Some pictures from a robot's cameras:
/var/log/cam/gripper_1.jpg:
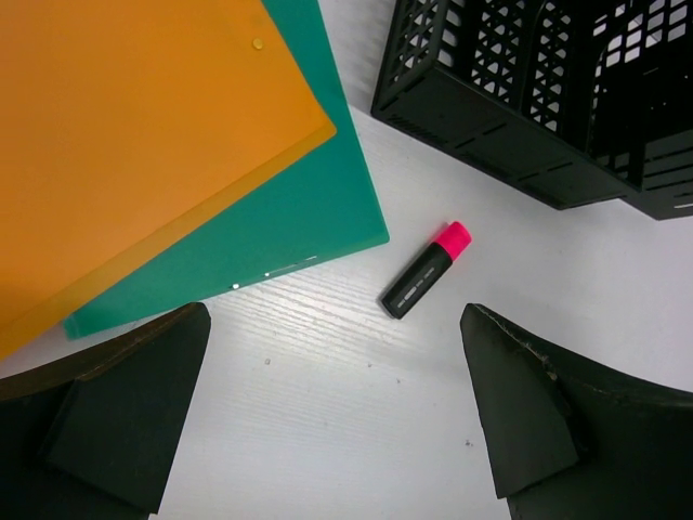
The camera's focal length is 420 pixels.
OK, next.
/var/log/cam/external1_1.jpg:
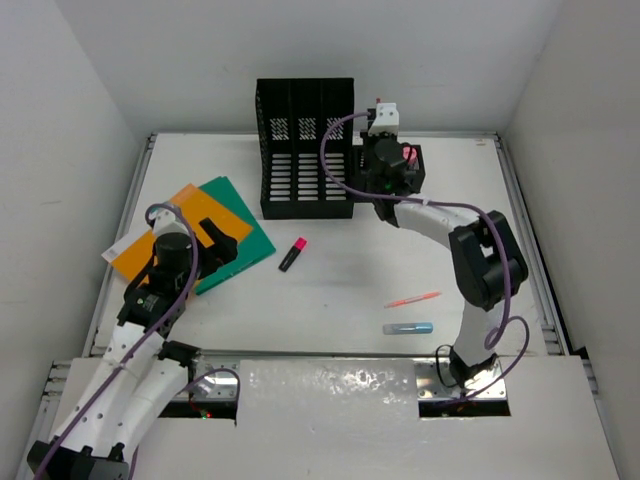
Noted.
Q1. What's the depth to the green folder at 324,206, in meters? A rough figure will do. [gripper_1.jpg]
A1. 0.33 m.

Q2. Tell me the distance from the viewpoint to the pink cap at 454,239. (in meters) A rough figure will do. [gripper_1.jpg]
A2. 0.37 m.

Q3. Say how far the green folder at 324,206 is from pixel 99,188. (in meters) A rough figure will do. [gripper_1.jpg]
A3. 0.15 m.

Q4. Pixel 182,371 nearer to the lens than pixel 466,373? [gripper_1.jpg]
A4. Yes.

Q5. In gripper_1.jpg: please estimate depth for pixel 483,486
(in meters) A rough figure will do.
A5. 0.38 m.

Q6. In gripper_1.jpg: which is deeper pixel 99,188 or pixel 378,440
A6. Pixel 378,440.

